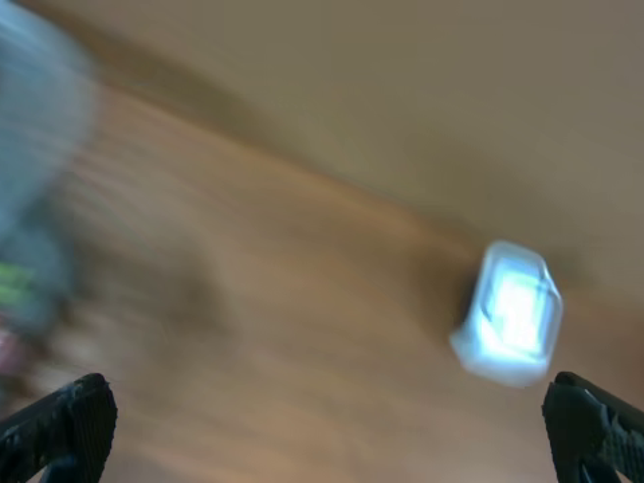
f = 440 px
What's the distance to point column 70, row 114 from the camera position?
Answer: It's 53 centimeters away.
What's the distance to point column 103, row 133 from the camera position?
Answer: It's 53 centimeters away.
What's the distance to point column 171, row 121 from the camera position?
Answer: It's 56 centimeters away.
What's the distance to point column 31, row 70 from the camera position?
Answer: It's 52 centimeters away.
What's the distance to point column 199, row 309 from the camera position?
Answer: It's 48 centimeters away.
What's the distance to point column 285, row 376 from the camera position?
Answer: It's 47 centimeters away.
